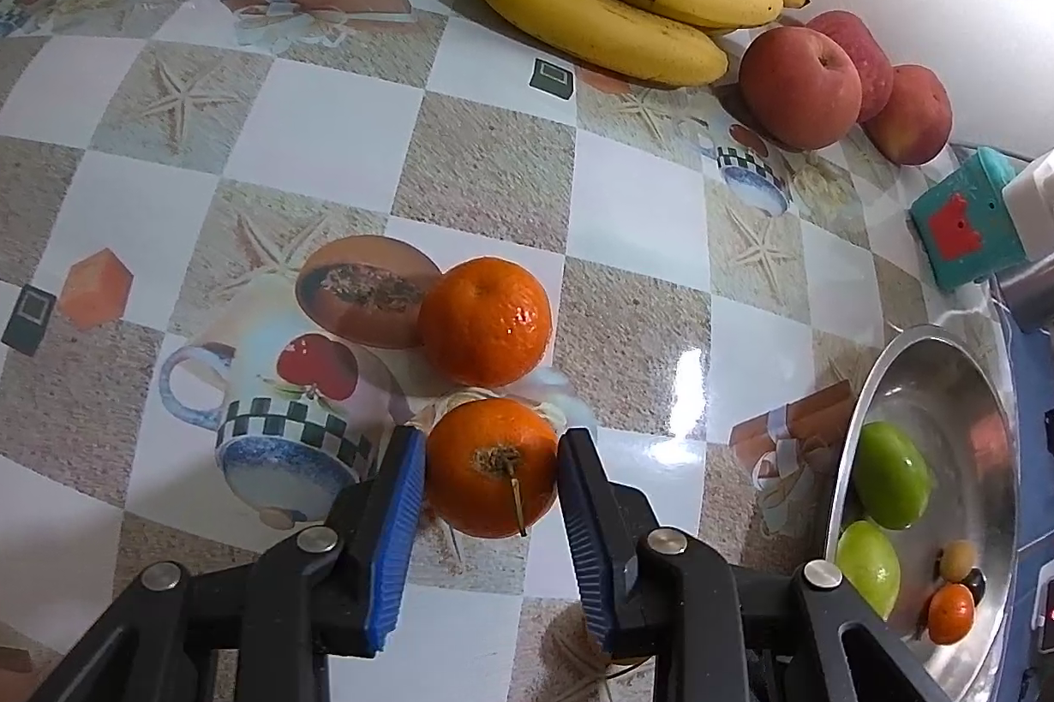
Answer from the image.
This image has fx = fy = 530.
Operator: To shove the steel bowl near column 925, row 385 toward the middle of the image, which side of it do you press on, right or left?
Robot: right
Operator: Where would you grab the steel bowl near column 925, row 385, its left or right side, to pull it in toward the middle of the image?
Robot: left
